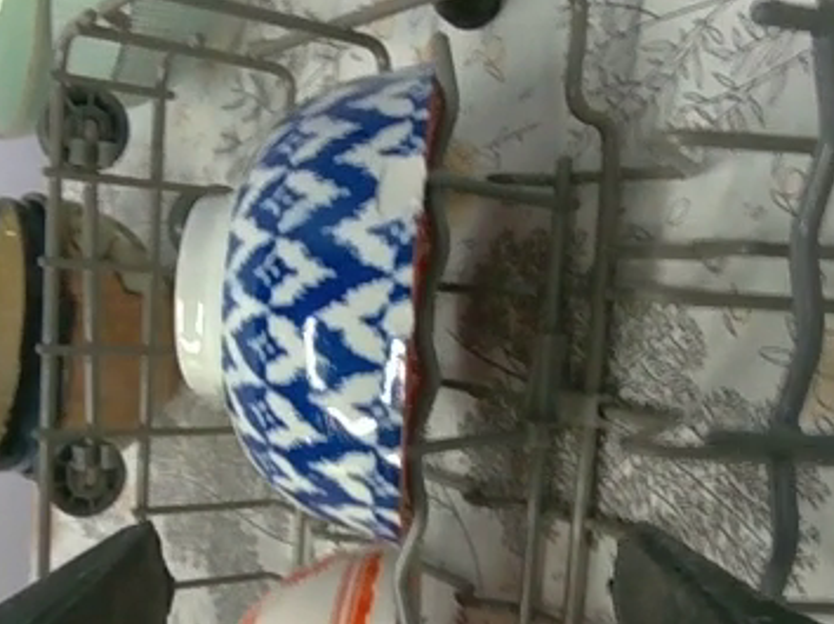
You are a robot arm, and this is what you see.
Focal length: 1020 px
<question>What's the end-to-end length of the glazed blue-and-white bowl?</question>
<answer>91 millimeters</answer>
